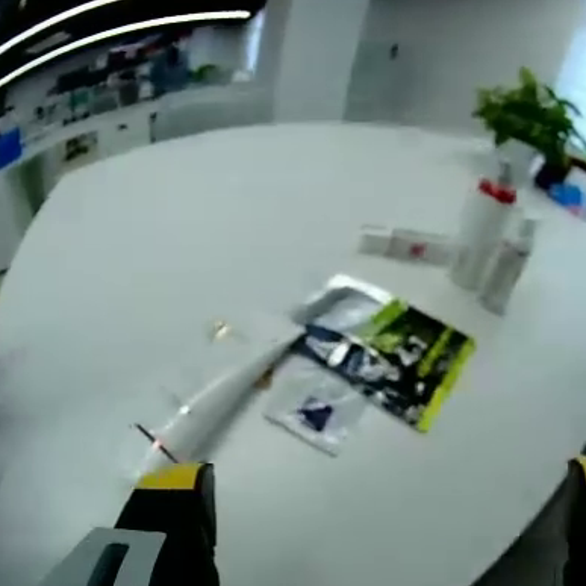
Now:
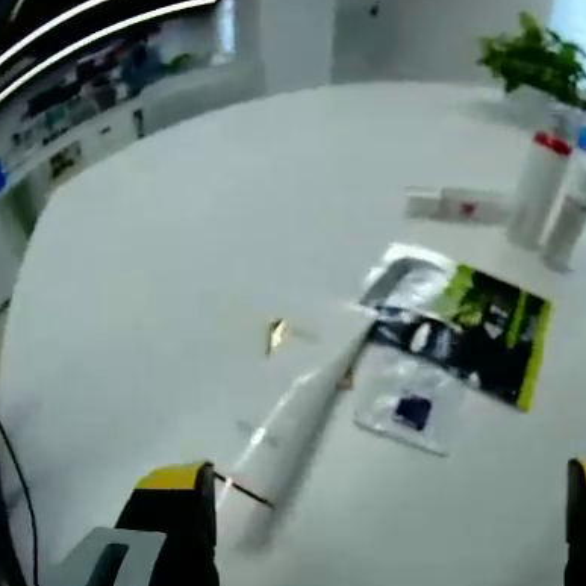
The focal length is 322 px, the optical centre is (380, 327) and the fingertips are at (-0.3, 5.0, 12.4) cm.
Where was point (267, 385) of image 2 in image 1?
[197, 371]
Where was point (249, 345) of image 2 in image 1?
[191, 337]
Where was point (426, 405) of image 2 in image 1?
[327, 412]
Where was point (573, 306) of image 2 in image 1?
[498, 345]
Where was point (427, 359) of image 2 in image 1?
[339, 374]
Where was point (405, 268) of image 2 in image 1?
[341, 296]
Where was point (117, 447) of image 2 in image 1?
[71, 405]
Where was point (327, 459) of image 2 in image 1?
[235, 441]
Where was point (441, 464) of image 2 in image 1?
[332, 463]
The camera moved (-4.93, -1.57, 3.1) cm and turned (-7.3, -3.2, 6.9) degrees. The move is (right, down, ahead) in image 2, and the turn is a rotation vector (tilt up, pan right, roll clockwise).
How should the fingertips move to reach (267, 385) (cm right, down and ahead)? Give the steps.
Same point in image 1: (197, 371)
Lens distortion: too large to triangulate
Estimated depth: about 18.8 cm
Right of the camera: about -7.0 cm
Down from the camera: about 3.6 cm
From the fingertips = (right, down, depth) - fingertips = (-7.0, 3.6, 18.8) - (-0.3, 5.0, 12.4) = (-6.7, -1.4, 6.4) cm
Would the fingertips close on that exact spot? no
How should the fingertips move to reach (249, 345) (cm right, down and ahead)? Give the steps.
Same point in image 1: (191, 337)
Lens distortion: too large to triangulate
Estimated depth: about 22.7 cm
Right of the camera: about -9.8 cm
Down from the camera: about 1.4 cm
From the fingertips = (right, down, depth) - fingertips = (-9.8, 1.4, 22.7) - (-0.3, 5.0, 12.4) = (-9.5, -3.6, 10.3) cm
Would the fingertips close on that exact spot? no
